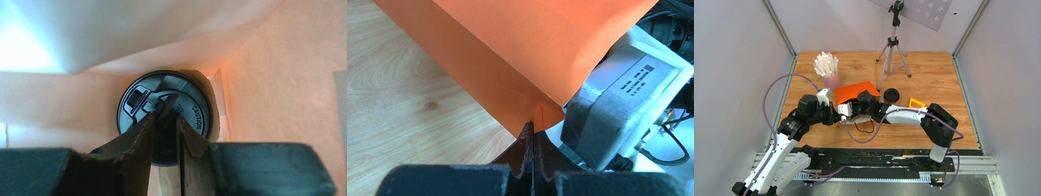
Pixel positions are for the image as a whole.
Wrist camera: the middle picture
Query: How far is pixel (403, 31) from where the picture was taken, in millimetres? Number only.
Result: 268
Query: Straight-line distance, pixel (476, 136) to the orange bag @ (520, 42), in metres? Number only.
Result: 0.233
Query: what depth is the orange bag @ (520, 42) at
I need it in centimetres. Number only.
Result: 10.7
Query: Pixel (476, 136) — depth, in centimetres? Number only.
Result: 31.3
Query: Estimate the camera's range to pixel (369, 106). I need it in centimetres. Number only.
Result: 25.7
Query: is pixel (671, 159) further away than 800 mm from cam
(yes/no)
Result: no
